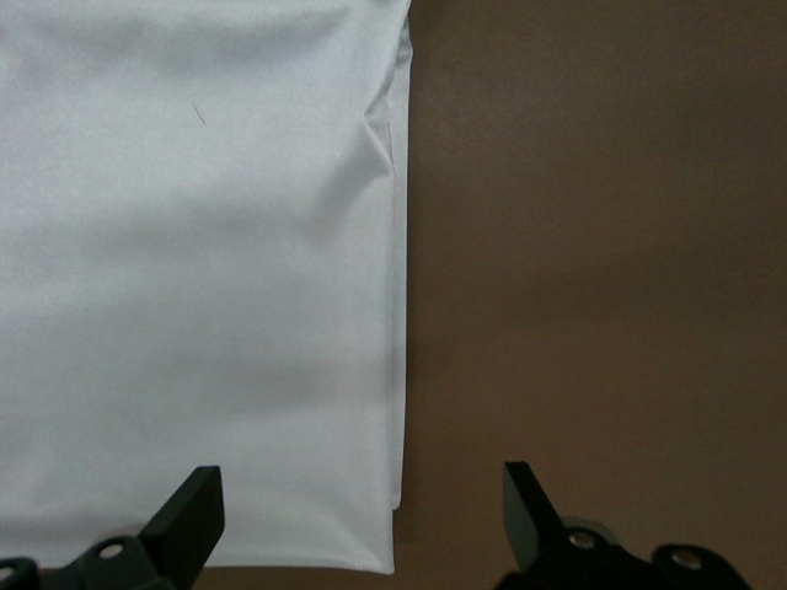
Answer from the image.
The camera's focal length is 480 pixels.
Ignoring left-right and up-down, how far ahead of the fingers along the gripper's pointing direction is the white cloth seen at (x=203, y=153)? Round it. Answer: roughly 11 centimetres
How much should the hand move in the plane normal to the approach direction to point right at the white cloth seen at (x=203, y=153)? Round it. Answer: left by 9 centimetres and up by 13 centimetres
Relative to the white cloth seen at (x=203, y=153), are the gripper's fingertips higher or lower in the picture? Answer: lower
